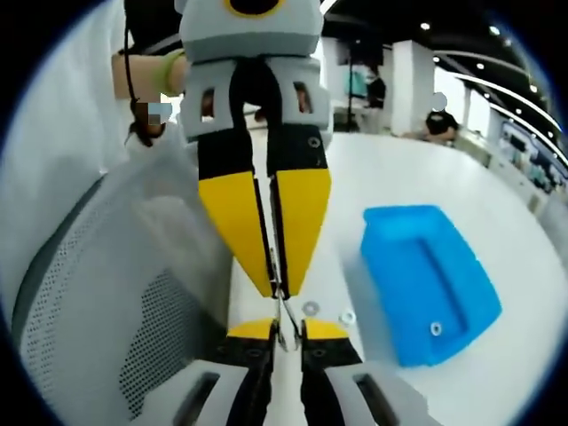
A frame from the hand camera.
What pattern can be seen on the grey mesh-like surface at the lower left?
It has a pattern of many small dots or holes.
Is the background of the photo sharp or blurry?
The background is blurry, with people and furniture lacking fine detail.
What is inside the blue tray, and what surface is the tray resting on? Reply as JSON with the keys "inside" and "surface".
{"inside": "a small metal ring", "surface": "white table"}
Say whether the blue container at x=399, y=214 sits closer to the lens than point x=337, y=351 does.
nope
